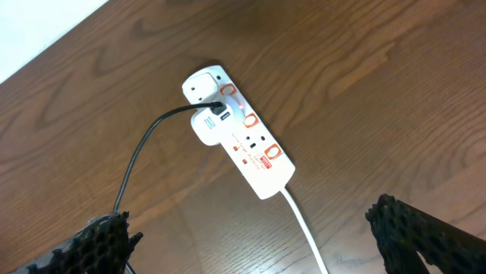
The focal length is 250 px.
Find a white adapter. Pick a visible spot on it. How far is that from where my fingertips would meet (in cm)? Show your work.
Where the fingertips would meet: at (240, 226), depth: about 9.5 cm
White adapter: at (228, 125), depth: about 32.3 cm
Ahead = object depth - fingertip depth = 32.3 - 9.5 = 22.8 cm
Right of the fingertips: about -1.5 cm
Down from the fingertips: about -4.8 cm
Total distance = sqrt(ahead^2 + right^2 + down^2) = sqrt(22.8^2 + (-1.5)^2 + (-4.8)^2) = 23.3 cm
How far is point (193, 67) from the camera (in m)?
0.39
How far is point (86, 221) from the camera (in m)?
0.40
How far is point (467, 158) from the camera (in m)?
0.34
